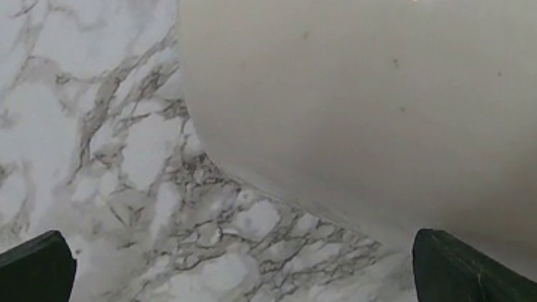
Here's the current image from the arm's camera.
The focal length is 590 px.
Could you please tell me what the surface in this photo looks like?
It is a white and grey surface with a veined, marble-like pattern.
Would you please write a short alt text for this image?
A close-up of a smooth, pale object with rounded edges against a marble-patterned surface, with dark gripper tips at the bottom corners.
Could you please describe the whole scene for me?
A smooth, cream-coloured object with a few small dark specks fills the upper right of the view. Behind or beneath it is a white surface with grey, marble-like veins. Two dark gripper tips show at the lower left and lower right.
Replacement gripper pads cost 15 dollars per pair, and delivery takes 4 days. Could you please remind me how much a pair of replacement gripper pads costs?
15 dollars
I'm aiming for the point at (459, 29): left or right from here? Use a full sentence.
With respect to the fingers, the point at (459, 29) is located on the right.
